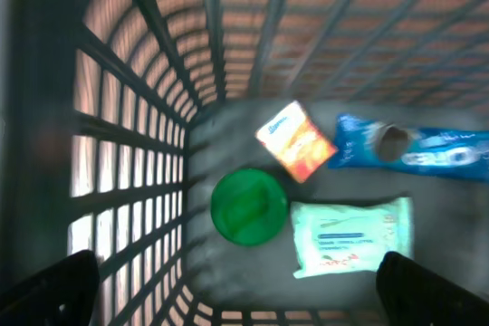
Query: Seen from the reverse side of a transparent slide of this photo, which side of the wipes packet at (345,234) is the blue Oreo pack on: right or left?
[A] left
[B] right
Result: A
Query: Suppose the robot is aiming for the wipes packet at (345,234) but is positioned above the blue Oreo pack by mistake. To fix this, should it move left or right?
[A] left
[B] right
Result: A
Query: Which of the wipes packet at (345,234) or the blue Oreo pack has the larger y coordinate if y increases upward in the image?
[A] the wipes packet
[B] the blue Oreo pack
Result: B
